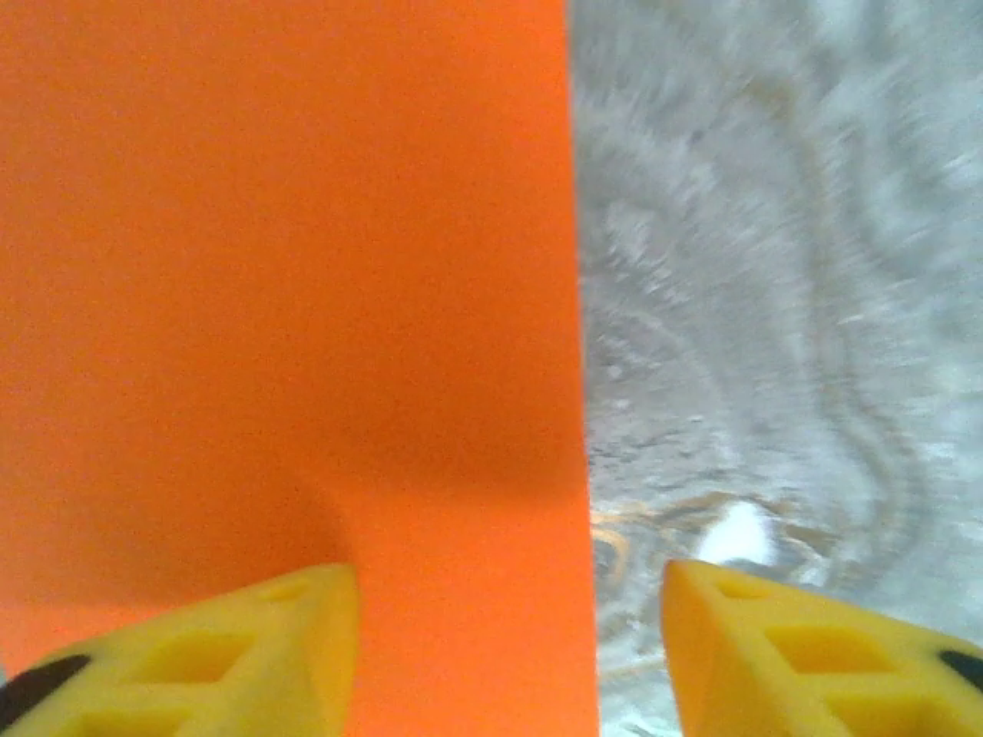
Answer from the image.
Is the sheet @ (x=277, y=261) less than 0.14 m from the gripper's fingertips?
yes
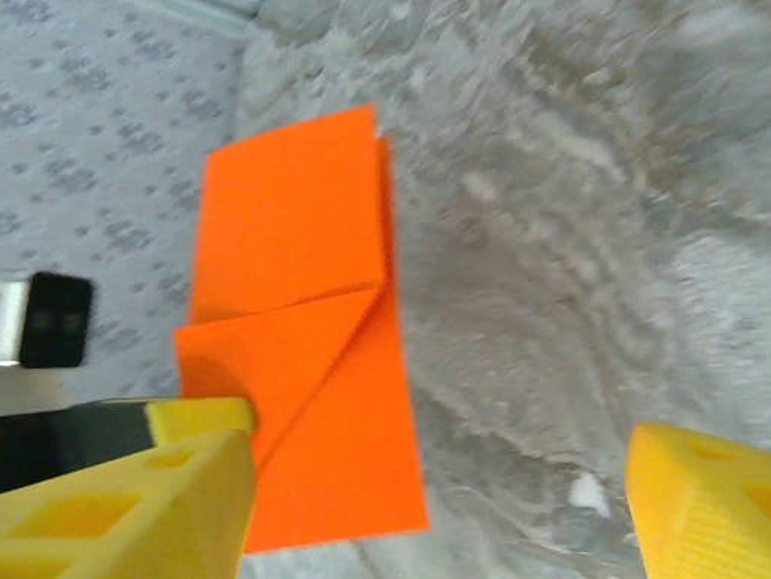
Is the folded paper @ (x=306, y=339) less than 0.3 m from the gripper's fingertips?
yes
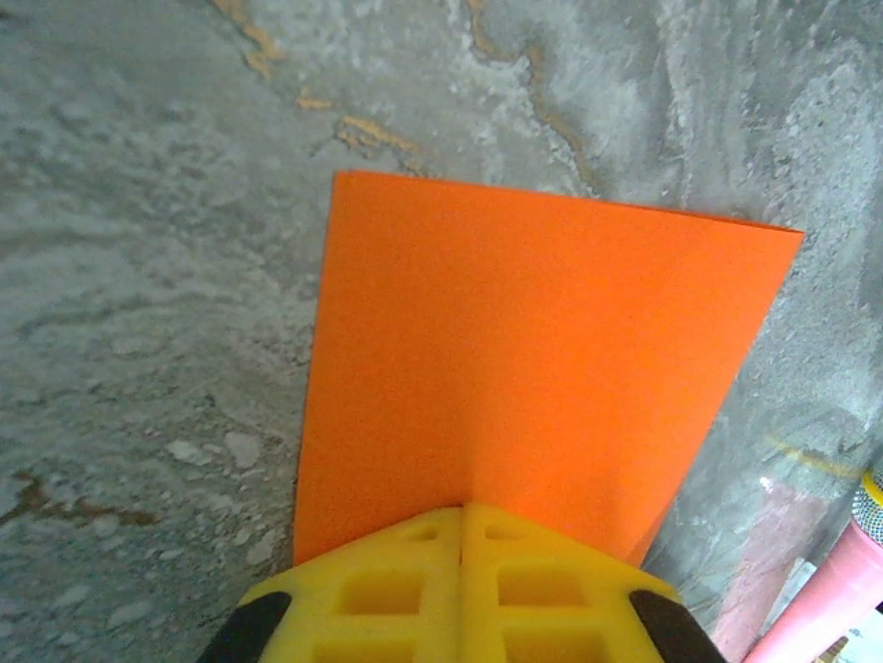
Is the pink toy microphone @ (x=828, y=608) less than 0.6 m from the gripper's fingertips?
yes
